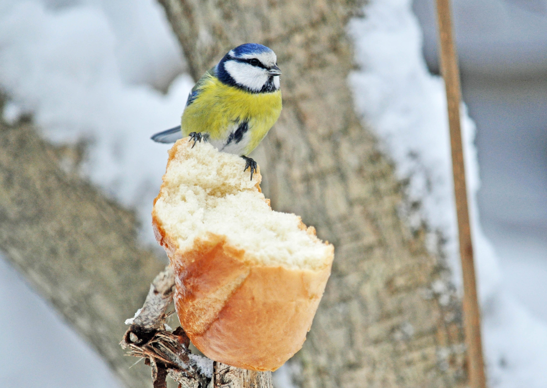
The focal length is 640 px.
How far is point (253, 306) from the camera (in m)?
0.229
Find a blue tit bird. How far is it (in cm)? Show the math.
Pixel: (232, 103)
Endpoints: (193, 146), (275, 55)
Size in the image = √((275 − 193)² + (146 − 55)²) = 122 px
Real size ≈ 6.5 cm
Depth = focal length × real size / size in the image = 640 × 6.5 / 122 = 34.1 cm
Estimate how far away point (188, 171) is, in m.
0.262
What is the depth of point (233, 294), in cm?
22.9
